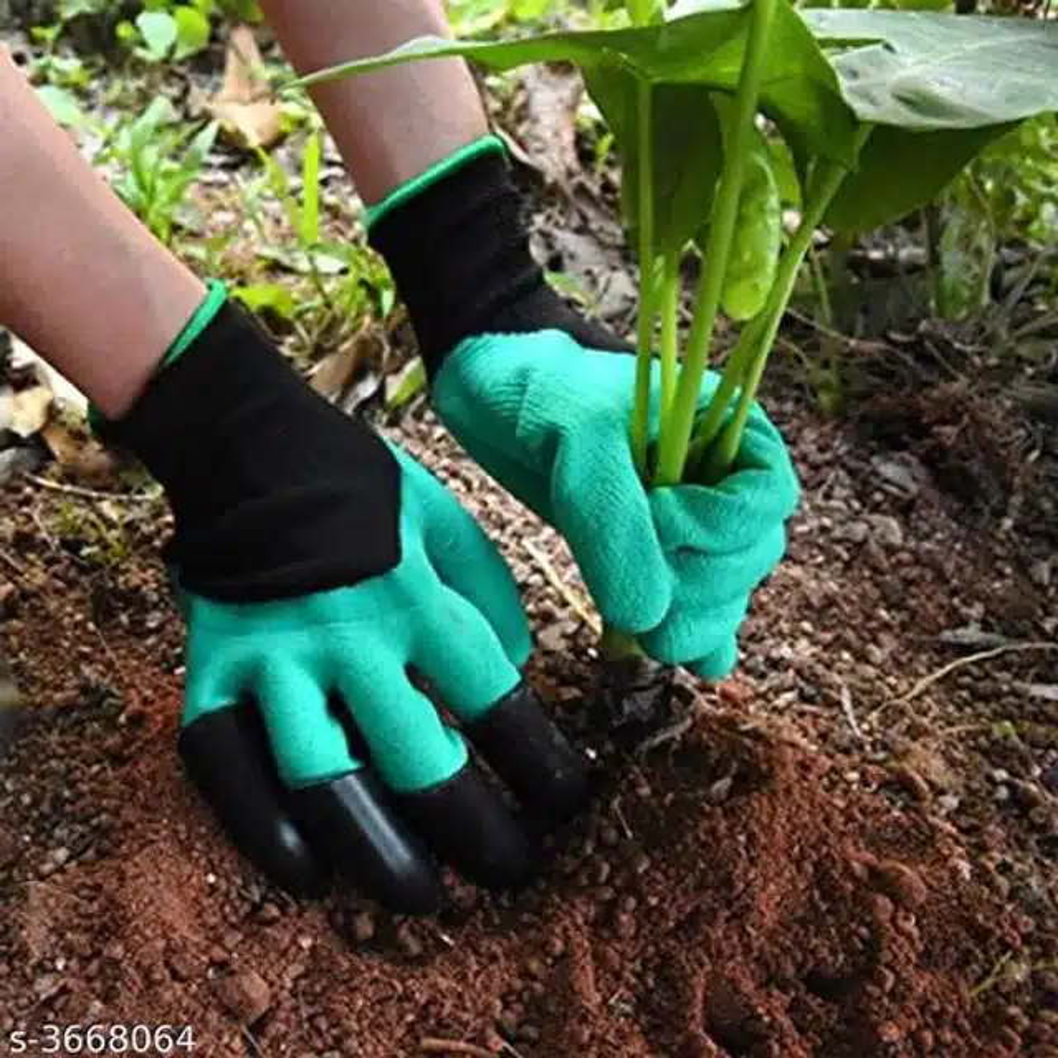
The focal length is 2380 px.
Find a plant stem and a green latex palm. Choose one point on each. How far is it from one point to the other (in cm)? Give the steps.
Plant stem: at (645, 283), depth ≈ 75.7 cm
Green latex palm: at (605, 500), depth ≈ 79.1 cm
Offset across the image ≈ 7.0 cm
Depth offset = 79.1 − 75.7 = 3.4 cm
Total distance = √(offset across the image² + depth offset²) = √(7.0² + 3.4²) = 7.8 cm
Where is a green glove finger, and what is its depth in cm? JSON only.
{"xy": [471, 566], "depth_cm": 85.9}
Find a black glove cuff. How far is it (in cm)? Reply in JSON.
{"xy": [260, 471], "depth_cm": 82.9}
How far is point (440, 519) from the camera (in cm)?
85.8
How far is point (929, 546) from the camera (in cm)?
95.1
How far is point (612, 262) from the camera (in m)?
1.110
